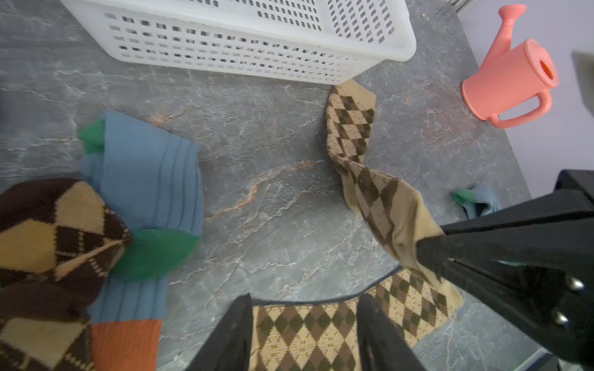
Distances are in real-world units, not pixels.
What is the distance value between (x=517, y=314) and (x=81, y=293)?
0.213 m

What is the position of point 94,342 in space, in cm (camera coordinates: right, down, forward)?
(-14.2, 10.3, 17.6)

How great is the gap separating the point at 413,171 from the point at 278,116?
0.225 meters

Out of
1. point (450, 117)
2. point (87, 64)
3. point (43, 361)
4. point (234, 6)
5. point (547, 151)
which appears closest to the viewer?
point (43, 361)

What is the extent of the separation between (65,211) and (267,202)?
0.161m

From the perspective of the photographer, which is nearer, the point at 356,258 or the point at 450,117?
the point at 356,258

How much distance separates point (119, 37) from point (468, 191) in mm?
482

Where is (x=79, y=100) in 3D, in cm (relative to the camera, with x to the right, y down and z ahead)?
(-19.2, -7.1, 21.1)

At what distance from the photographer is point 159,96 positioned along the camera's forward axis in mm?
241

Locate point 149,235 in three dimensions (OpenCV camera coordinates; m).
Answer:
(-0.115, 0.036, 0.191)

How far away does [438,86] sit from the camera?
18.32 inches

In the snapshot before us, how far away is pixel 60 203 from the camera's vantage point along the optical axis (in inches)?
7.05

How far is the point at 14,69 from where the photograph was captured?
198 millimetres

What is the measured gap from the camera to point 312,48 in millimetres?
230

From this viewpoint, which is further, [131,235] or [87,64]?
[87,64]

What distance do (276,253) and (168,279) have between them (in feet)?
0.319

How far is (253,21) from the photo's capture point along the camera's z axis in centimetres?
17.9

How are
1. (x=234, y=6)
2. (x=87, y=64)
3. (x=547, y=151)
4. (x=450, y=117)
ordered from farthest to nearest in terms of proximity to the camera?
1. (x=547, y=151)
2. (x=450, y=117)
3. (x=234, y=6)
4. (x=87, y=64)

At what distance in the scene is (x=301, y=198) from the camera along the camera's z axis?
27.7cm

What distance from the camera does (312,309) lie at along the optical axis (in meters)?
0.249

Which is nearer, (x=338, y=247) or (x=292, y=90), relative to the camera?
(x=338, y=247)

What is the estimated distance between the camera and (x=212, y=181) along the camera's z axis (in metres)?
0.242

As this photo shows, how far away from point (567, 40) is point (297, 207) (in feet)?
2.174
